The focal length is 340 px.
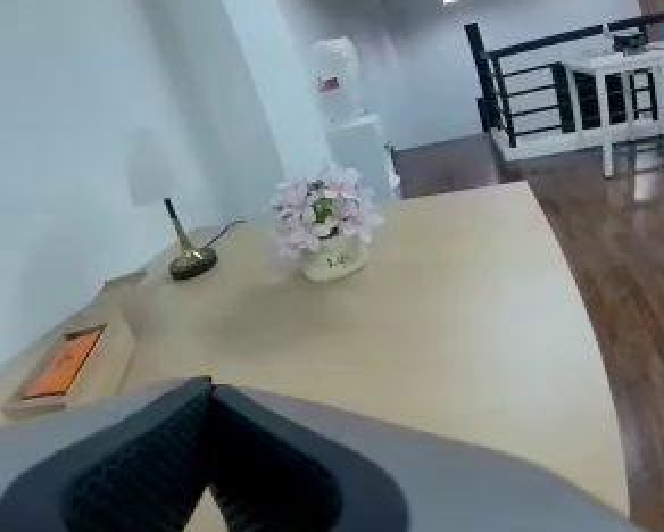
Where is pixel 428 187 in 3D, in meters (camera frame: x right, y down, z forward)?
(0.876, -0.668, 3.129)

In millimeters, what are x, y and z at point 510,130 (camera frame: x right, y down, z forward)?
(1664, -1128, 3015)

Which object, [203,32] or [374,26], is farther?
[374,26]

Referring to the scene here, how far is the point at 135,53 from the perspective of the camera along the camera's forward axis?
2.887ft

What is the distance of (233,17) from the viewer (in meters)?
1.022

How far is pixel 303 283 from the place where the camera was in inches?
25.70

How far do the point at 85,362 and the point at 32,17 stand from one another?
94.4 centimetres

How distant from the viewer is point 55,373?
378 millimetres

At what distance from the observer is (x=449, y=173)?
3306mm

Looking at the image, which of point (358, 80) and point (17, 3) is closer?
point (17, 3)

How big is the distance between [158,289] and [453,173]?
3.116m

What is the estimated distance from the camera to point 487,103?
3758mm

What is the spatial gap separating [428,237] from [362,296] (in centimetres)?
20.3

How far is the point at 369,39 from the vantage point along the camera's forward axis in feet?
13.017

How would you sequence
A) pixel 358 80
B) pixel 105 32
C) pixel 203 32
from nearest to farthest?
1. pixel 105 32
2. pixel 203 32
3. pixel 358 80

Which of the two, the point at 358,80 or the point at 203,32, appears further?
the point at 358,80

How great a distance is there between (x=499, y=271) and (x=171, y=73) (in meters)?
1.194

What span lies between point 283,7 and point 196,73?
145.5cm

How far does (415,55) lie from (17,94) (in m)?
5.574

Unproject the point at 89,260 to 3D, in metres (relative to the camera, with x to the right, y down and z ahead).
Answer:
(-0.632, 0.004, 0.764)

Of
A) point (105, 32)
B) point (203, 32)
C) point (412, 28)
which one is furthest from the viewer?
point (412, 28)

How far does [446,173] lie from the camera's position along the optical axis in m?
3.323

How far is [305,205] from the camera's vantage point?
0.532 meters
